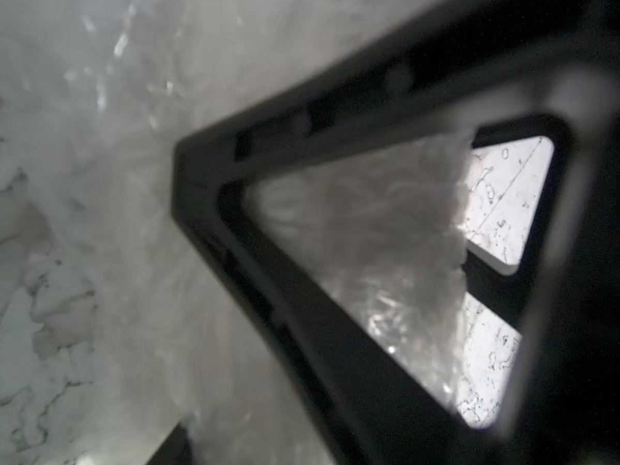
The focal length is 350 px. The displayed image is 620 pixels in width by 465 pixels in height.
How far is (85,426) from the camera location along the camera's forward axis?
0.10 metres

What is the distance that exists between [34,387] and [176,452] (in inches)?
1.71

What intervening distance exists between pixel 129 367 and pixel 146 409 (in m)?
0.01

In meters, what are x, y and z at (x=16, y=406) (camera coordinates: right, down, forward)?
(-0.072, 0.040, 0.087)

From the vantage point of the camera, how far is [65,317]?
0.09 m

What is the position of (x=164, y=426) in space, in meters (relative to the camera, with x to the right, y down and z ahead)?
(-0.043, 0.054, 0.106)

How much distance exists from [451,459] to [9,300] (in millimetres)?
98

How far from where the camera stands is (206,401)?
0.10 meters

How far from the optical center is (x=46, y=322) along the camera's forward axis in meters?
0.09

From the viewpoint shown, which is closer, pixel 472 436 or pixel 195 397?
pixel 472 436

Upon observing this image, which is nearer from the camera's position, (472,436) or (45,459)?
(472,436)

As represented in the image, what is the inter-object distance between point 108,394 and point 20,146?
0.211 ft

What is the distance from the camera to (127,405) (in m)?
0.10

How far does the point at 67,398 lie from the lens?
9.3 centimetres

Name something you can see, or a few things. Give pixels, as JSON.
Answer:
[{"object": "bubble wrap", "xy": [127, 167]}]

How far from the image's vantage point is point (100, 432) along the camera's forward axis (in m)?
0.10

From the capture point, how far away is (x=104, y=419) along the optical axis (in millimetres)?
99
